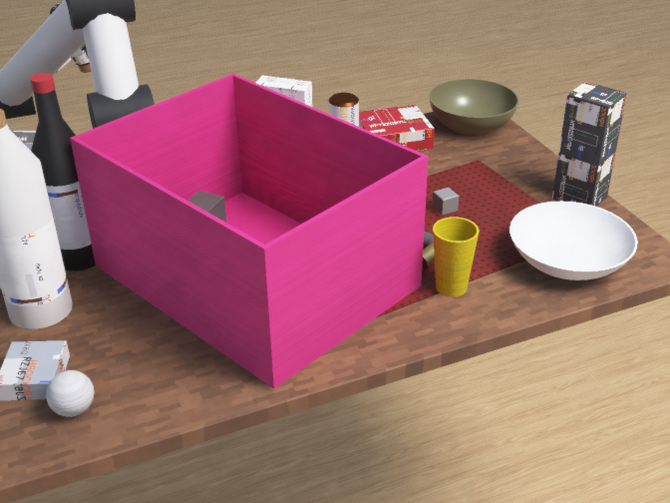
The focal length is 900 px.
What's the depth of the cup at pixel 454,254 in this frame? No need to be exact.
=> Its depth is about 127 cm.
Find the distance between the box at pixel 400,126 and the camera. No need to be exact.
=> It's about 168 cm away.
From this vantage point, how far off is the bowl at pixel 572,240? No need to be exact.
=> The bowl at pixel 572,240 sits about 143 cm away.
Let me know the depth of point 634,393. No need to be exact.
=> Around 236 cm.
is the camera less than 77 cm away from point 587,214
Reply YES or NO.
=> NO.
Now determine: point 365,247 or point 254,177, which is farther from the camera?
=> I'd go with point 254,177.
